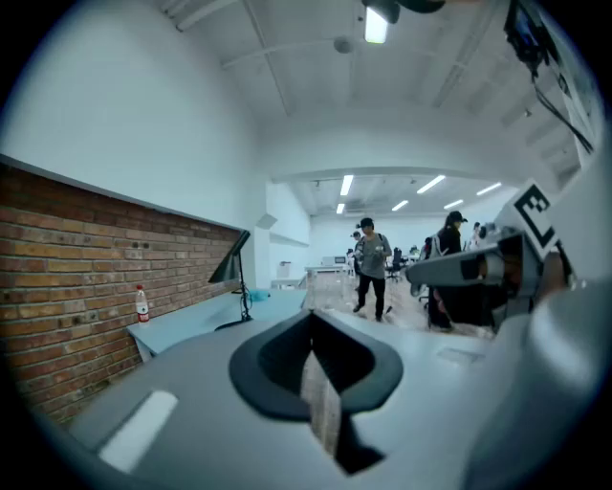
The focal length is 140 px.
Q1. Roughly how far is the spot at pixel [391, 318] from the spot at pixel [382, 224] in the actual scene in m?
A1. 3.88 m

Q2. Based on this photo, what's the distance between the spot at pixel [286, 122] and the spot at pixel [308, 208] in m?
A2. 3.41 m

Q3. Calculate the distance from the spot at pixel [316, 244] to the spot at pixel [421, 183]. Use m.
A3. 3.97 m

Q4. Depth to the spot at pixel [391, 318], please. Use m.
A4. 1.96 m

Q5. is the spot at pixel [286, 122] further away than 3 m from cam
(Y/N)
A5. N

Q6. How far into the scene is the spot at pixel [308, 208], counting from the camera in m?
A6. 5.10 m

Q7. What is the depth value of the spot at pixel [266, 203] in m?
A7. 1.62 m

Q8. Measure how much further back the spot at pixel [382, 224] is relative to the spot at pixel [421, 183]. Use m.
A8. 1.61 m

